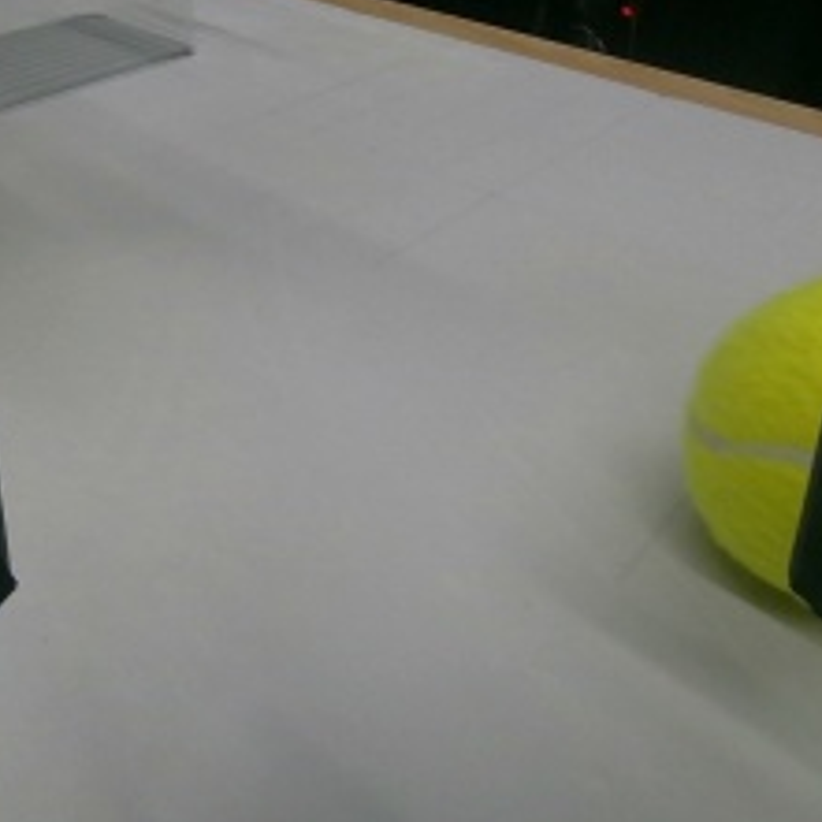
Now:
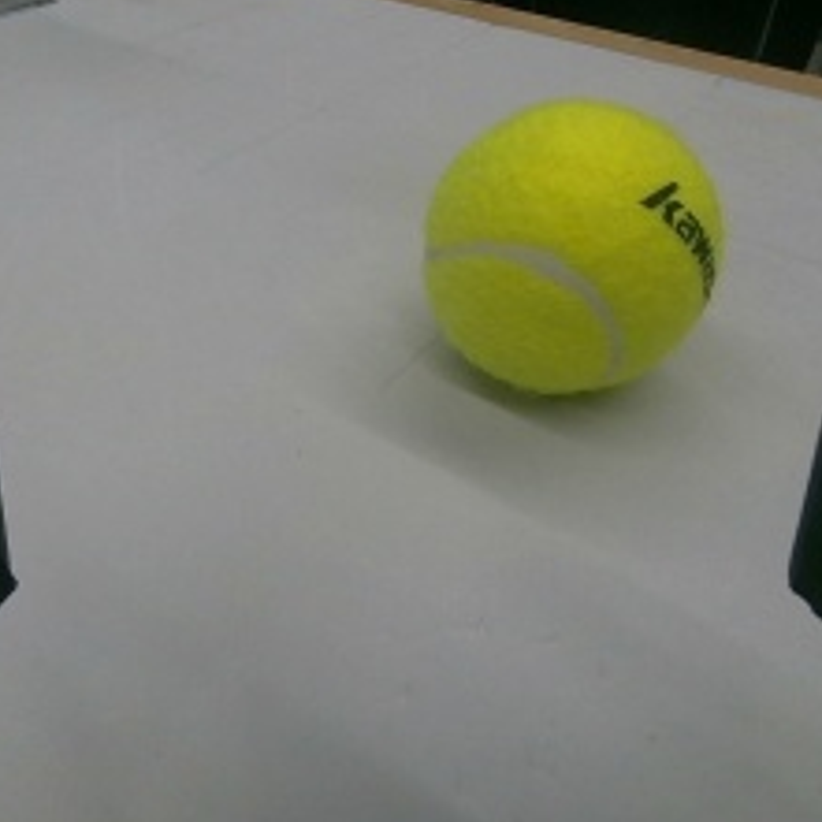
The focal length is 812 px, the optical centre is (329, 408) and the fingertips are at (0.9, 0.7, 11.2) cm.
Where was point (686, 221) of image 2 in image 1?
out of view
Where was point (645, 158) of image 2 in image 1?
out of view
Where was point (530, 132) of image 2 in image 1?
out of view
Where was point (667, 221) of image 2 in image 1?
out of view
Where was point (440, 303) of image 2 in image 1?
[719, 500]
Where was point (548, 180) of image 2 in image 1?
out of view
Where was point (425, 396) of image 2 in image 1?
[674, 591]
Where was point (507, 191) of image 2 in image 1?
out of view
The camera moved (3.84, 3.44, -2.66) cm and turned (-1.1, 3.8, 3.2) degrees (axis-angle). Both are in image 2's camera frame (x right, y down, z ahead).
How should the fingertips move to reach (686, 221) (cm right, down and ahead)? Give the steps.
Match in image 1: out of view, so can't triangulate
Depth by eye ≈ 16.0 cm
Right of the camera = (x - centre x) · depth / focal length = (686 - 329) · 16.0 / 812 = 7.0 cm
Down from the camera = (y - centre y) · depth / focal length = (221 - 408) · 16.0 / 812 = -3.7 cm
Offset = (right, down, depth) - fingertips = (7.0, -3.7, 16.0) - (0.9, 0.7, 11.2) = (6.1, -4.4, 4.8) cm
Between the fingers? no
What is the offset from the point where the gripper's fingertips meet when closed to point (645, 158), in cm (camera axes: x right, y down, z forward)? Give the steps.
Match in image 1: out of view, so can't triangulate
Depth by eye ≈ 15.9 cm
Right of the camera = (x - centre x) · depth / focal length = (645 - 329) · 15.9 / 812 = 6.2 cm
Down from the camera = (y - centre y) · depth / focal length = (158 - 408) · 15.9 / 812 = -4.9 cm
Offset = (right, down, depth) - fingertips = (6.2, -4.9, 15.9) - (0.9, 0.7, 11.2) = (5.3, -5.6, 4.7) cm
Between the fingers? no
